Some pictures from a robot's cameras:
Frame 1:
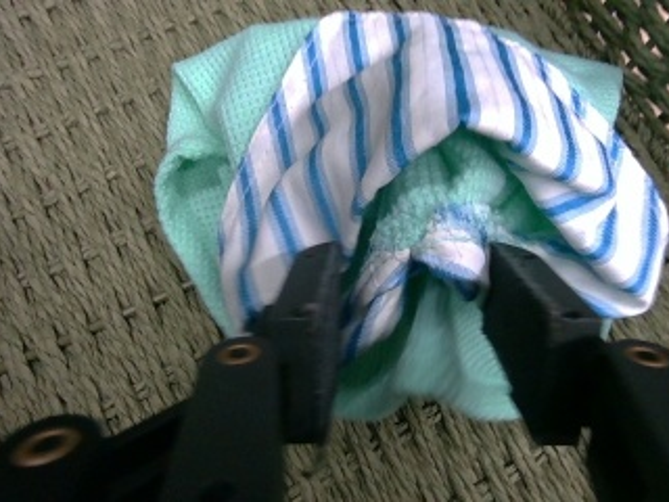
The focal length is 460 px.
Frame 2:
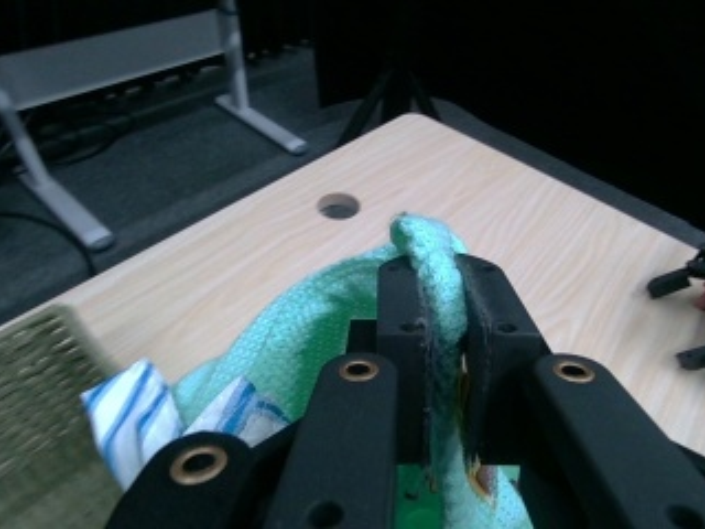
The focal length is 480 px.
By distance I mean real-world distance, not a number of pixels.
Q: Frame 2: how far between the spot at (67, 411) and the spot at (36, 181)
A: 1.434 meters
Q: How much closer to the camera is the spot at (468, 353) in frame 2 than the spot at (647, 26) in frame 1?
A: 0.059 meters
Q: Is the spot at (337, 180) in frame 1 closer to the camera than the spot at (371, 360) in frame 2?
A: no
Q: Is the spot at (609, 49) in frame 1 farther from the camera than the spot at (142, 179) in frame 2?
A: no
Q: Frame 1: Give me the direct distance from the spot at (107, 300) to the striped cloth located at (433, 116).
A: 0.128 meters
